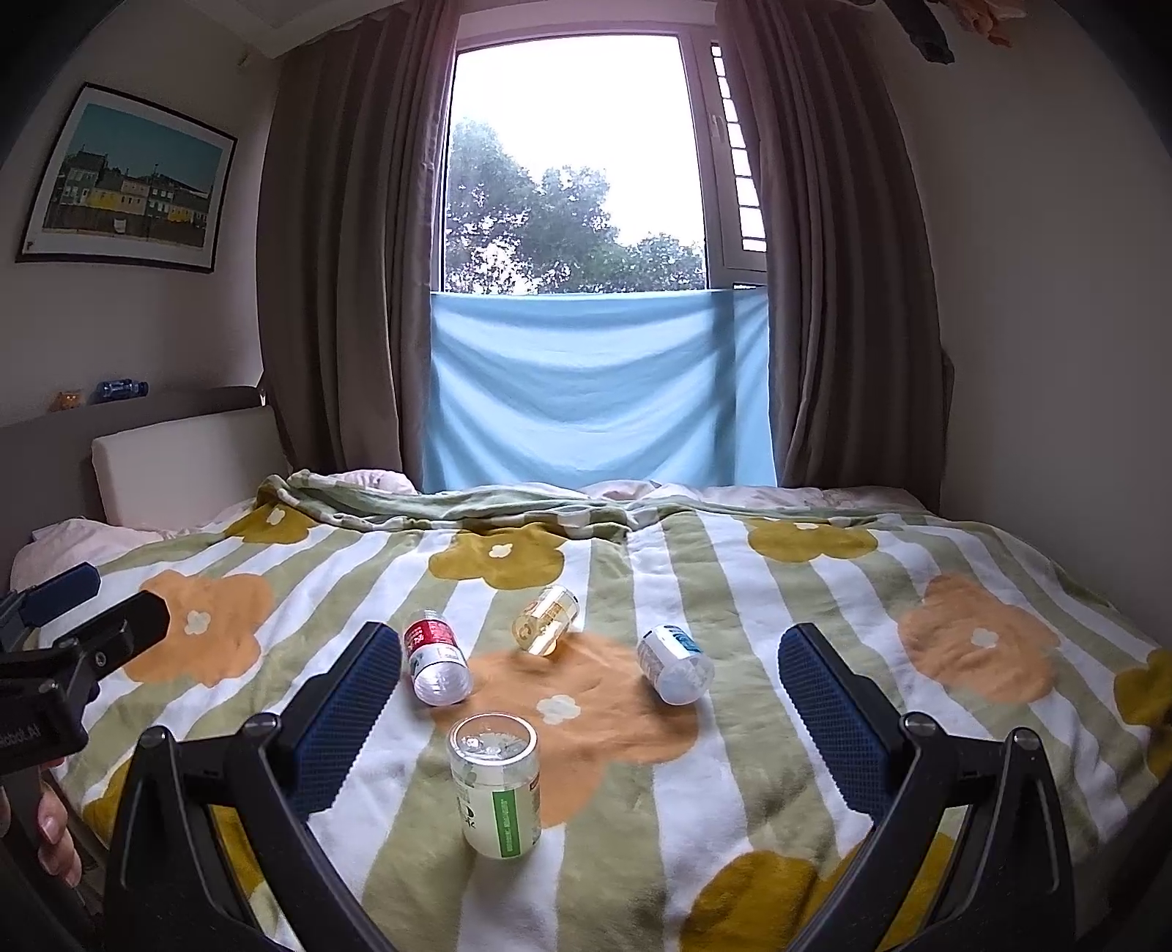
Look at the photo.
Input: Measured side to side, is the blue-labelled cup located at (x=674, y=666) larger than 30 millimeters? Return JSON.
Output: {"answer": true}
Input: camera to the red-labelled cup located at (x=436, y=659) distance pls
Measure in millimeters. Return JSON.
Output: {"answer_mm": 421}
